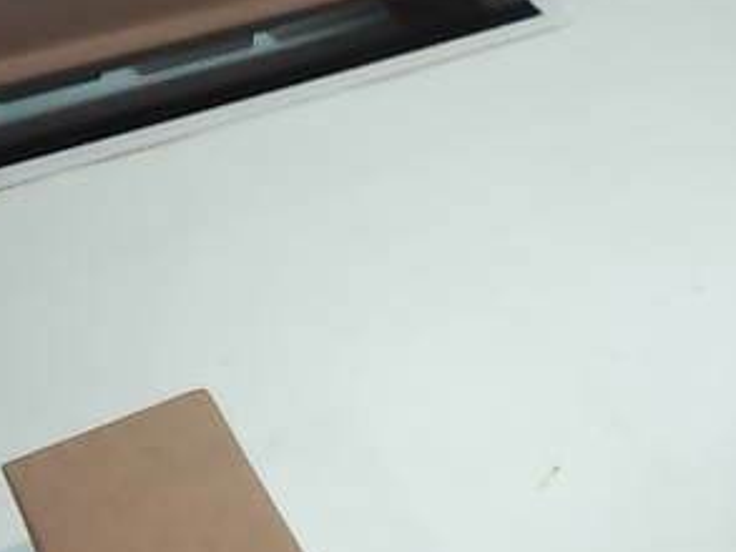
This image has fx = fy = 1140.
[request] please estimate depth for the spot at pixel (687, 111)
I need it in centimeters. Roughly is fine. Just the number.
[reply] 60
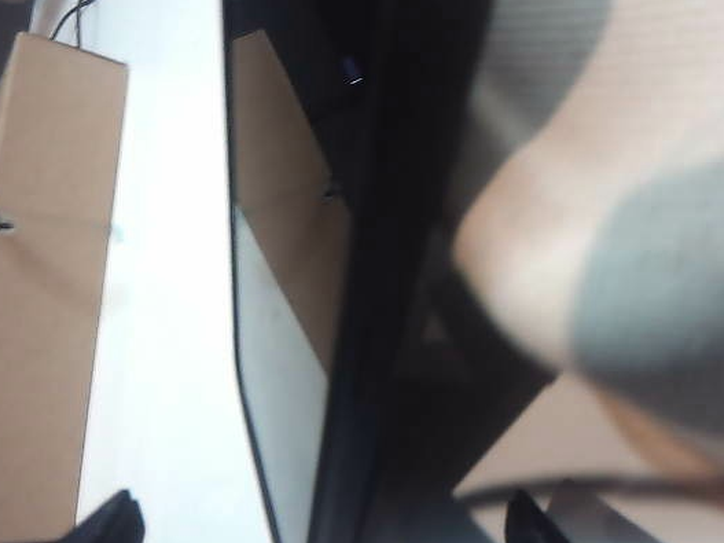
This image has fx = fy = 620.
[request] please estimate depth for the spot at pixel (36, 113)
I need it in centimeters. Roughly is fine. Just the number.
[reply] 38
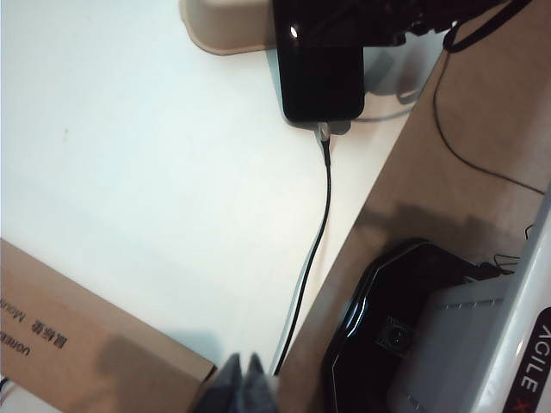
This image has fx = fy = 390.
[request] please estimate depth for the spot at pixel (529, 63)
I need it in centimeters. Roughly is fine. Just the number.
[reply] 127
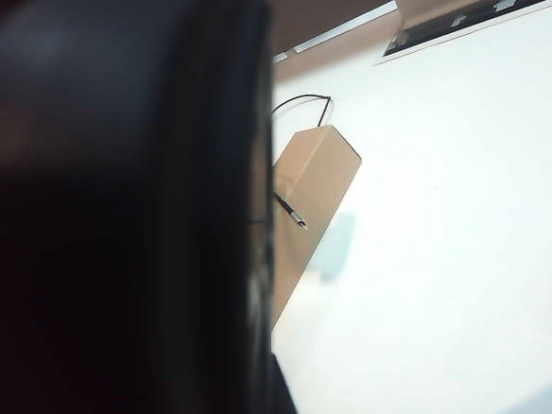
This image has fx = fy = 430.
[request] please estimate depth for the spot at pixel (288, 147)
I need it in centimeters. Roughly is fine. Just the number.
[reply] 52
